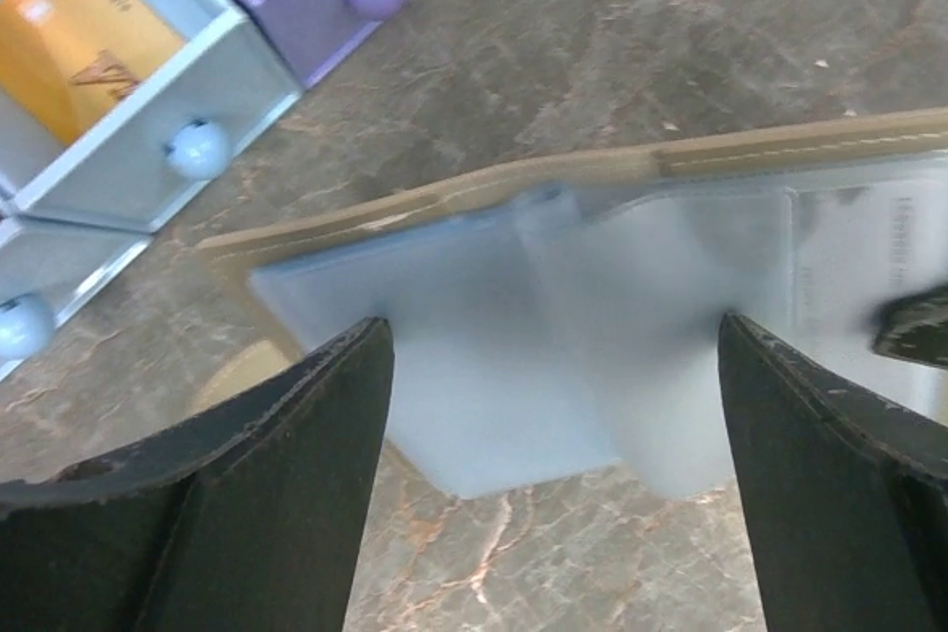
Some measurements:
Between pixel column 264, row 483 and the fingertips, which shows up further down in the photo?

Pixel column 264, row 483.

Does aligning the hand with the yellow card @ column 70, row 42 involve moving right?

No.

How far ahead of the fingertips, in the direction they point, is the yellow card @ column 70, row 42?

Approx. 12.7 cm.

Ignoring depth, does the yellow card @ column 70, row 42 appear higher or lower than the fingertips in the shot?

Higher.

